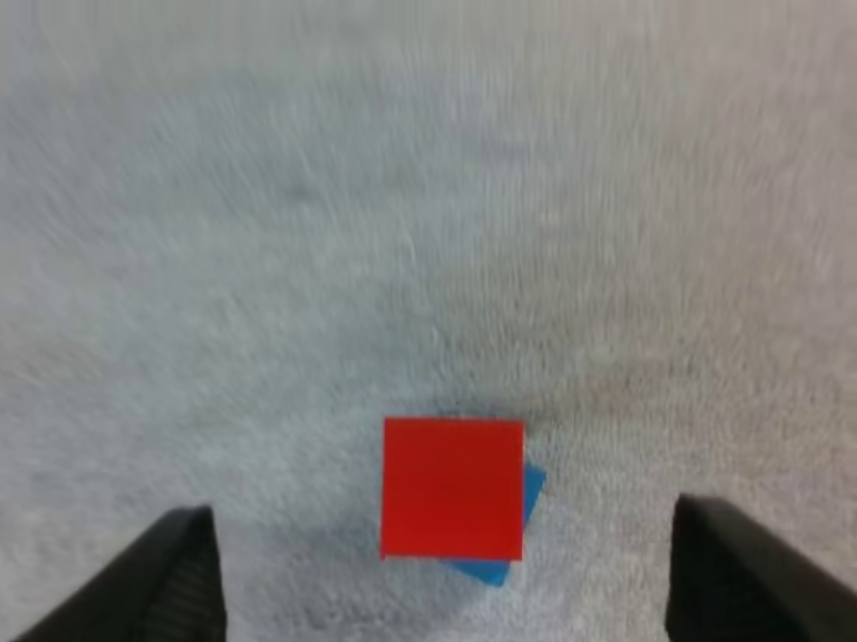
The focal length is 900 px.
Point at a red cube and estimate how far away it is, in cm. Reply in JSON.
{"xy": [453, 487], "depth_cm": 24.9}
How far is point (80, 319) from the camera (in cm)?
33.9
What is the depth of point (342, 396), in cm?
32.9
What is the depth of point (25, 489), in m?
0.334
